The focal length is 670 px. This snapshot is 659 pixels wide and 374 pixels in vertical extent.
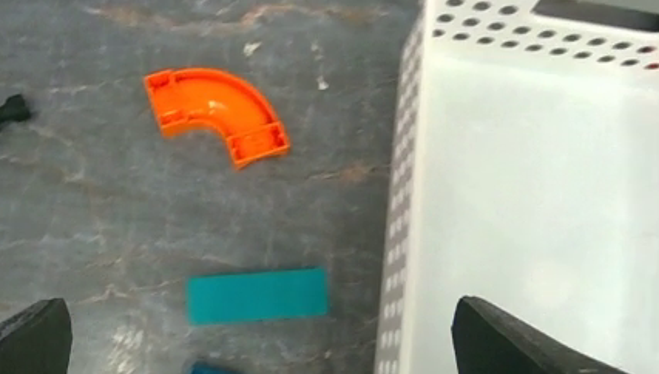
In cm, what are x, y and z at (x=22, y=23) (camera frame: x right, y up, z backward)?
(-17.9, 9.5, -38.0)

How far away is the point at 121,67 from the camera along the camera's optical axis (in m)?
0.384

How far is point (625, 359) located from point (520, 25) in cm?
19.8

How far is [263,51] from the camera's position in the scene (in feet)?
1.318

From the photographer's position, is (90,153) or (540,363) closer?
(540,363)

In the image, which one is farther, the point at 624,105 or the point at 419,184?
the point at 624,105

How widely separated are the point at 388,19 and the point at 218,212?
15.9 centimetres

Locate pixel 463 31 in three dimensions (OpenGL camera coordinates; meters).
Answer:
(0.075, 0.088, -0.395)

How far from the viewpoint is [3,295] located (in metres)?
0.342

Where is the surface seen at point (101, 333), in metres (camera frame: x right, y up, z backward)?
(-0.123, -0.078, -0.346)

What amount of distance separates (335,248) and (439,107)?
106 mm

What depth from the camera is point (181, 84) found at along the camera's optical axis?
377mm

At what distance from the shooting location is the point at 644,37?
15.25 inches

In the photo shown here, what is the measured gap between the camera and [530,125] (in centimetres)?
41.7

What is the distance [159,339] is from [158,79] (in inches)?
5.63

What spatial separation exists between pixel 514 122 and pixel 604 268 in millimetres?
100

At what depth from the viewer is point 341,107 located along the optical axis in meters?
0.402

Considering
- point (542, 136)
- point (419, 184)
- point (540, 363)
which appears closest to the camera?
point (540, 363)

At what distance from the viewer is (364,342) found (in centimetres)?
37.0

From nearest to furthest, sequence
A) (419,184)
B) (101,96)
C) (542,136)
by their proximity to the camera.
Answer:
(419,184)
(101,96)
(542,136)

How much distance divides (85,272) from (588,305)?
286 millimetres

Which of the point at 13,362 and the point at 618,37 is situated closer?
the point at 13,362

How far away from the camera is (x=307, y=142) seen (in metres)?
0.392
